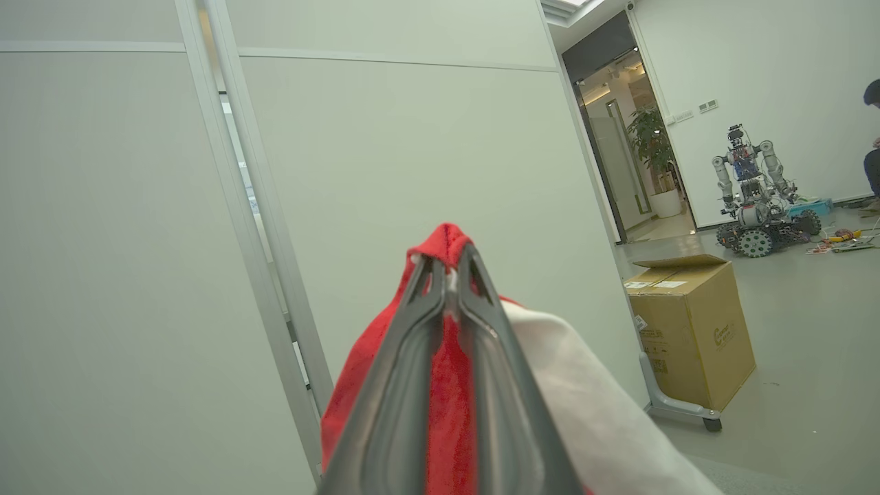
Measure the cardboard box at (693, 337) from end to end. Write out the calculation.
Physical size ≈ 44.9 cm
Endpoints: (674, 258), (711, 408)
Size in the image = √((711 - 674)² + (408 - 258)²) = 154 px
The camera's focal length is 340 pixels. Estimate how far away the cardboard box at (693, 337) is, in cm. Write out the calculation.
Distance from the camera = focal length · physical size / size in the image = 340 · 44.9 / 154 = 99.1 cm
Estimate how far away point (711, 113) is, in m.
2.436
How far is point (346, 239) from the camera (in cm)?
59.2
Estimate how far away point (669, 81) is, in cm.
261.7
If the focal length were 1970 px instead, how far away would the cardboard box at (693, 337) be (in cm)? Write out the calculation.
Distance from the camera = focal length · physical size / size in the image = 1970 · 44.9 / 154 = 574.4 cm
